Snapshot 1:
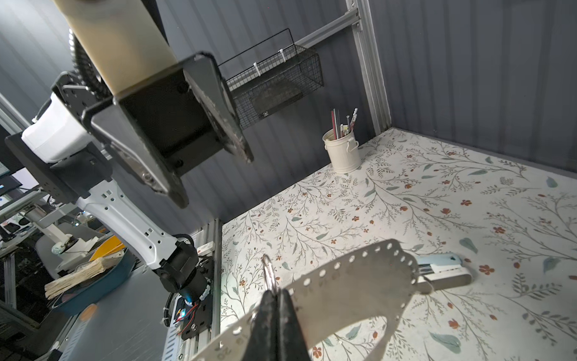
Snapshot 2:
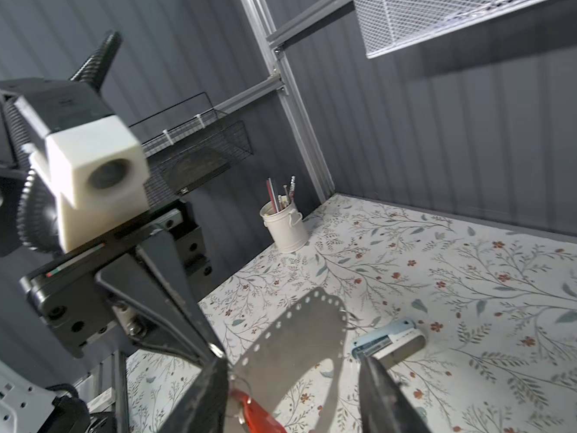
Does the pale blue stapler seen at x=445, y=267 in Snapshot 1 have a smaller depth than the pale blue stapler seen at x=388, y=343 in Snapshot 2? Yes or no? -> yes
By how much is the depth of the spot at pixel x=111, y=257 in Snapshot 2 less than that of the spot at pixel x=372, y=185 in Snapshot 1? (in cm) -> 42.8
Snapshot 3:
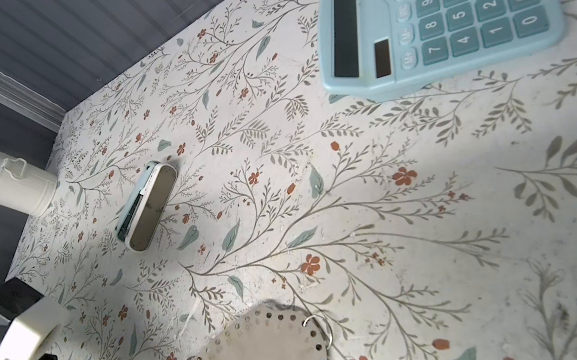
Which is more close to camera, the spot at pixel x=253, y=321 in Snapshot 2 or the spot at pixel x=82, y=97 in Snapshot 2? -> spot at pixel x=82, y=97 in Snapshot 2
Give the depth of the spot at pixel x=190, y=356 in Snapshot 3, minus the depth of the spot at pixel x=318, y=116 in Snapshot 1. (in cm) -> -50.5
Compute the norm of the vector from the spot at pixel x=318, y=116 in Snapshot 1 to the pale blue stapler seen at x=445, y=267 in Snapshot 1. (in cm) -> 57.3
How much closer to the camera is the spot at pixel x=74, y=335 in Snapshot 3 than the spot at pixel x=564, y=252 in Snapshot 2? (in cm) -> 6.5
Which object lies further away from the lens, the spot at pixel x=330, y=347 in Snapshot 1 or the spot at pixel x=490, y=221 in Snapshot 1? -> spot at pixel x=490, y=221 in Snapshot 1
